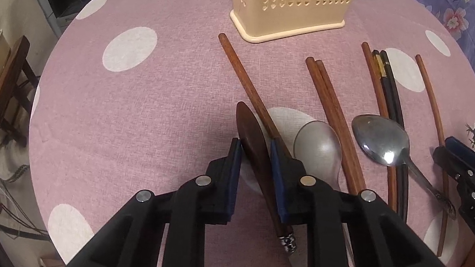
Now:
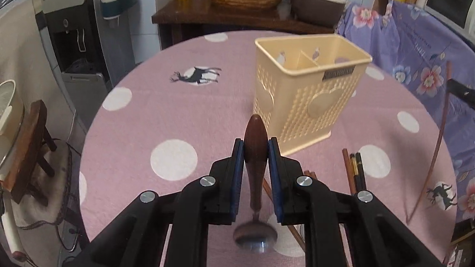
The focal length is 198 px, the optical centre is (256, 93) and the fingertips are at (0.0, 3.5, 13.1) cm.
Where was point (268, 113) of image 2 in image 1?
out of view
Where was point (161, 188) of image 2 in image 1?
[105, 82]
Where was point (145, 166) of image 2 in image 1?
[96, 60]
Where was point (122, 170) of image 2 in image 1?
[73, 70]
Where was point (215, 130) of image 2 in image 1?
[187, 12]
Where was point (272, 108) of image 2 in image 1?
out of view
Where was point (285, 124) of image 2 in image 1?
out of view
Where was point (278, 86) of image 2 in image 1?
out of view
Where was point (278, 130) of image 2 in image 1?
out of view
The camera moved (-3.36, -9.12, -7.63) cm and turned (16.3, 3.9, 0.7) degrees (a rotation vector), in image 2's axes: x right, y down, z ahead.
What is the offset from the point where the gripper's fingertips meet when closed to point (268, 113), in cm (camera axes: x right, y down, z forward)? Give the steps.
Same point in image 1: out of view, so can't triangulate
Depth by eye ≈ 22.7 cm
Right of the camera = (x - centre x) × depth / focal length = (268 - 256) × 22.7 / 198 = 1.4 cm
Down from the camera = (y - centre y) × depth / focal length = (113 - 93) × 22.7 / 198 = 2.3 cm
Offset = (right, down, depth) - fingertips = (1.4, 2.3, 22.7) - (0.0, 3.5, 13.1) = (1.4, -1.2, 9.6) cm
Would the fingertips close on that exact spot? no
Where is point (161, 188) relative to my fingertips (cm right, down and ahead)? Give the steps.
Same point in image 1: (105, 82)
Lens distortion: too large to triangulate
Depth by eye ≈ 21.5 cm
Right of the camera ≈ -12.3 cm
Down from the camera ≈ 12.3 cm
Offset = (right, down, depth) - fingertips = (-12.3, 12.3, 21.5) - (0.0, 3.5, 13.1) = (-12.3, 8.8, 8.4) cm
Would the fingertips close on that exact spot? no
